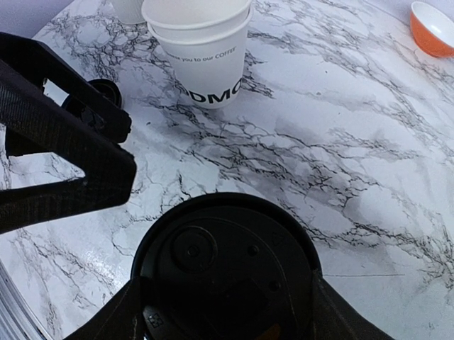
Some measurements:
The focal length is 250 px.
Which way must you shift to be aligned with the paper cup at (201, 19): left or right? left
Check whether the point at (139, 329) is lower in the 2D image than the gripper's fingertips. yes
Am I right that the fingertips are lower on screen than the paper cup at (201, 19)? yes
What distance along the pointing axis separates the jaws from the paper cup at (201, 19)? roughly 11.4 cm
